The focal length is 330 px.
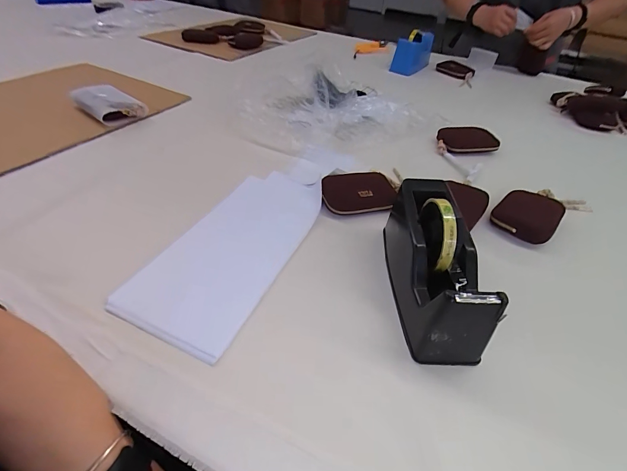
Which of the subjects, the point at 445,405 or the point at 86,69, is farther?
the point at 86,69

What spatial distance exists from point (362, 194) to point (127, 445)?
399 mm

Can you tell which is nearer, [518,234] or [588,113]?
[518,234]

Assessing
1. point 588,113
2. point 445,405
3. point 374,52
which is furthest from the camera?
point 374,52

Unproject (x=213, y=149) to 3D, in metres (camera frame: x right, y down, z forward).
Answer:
(-0.201, -0.173, 0.667)

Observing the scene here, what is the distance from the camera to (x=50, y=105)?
2.177ft

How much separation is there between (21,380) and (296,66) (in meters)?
0.736

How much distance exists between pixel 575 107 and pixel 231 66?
36.03 inches

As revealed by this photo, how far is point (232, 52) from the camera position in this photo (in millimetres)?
1010

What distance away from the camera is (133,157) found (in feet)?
2.116

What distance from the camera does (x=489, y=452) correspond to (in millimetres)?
281

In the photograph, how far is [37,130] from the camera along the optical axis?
2.044ft

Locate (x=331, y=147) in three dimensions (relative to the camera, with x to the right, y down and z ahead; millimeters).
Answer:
(33, -164, 618)

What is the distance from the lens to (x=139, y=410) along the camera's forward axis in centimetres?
28.8

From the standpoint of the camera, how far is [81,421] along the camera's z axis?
0.269 metres

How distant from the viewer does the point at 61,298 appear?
36.7 centimetres

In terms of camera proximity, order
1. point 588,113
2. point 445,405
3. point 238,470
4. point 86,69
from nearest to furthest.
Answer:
point 238,470
point 445,405
point 86,69
point 588,113

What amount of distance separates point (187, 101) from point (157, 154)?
0.513ft

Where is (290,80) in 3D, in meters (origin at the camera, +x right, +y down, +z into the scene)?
(-0.055, -0.367, 0.787)

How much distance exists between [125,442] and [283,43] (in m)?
1.198

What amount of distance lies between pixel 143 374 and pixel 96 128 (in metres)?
0.519

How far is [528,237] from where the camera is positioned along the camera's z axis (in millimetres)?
462

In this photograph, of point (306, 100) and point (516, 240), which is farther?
point (306, 100)
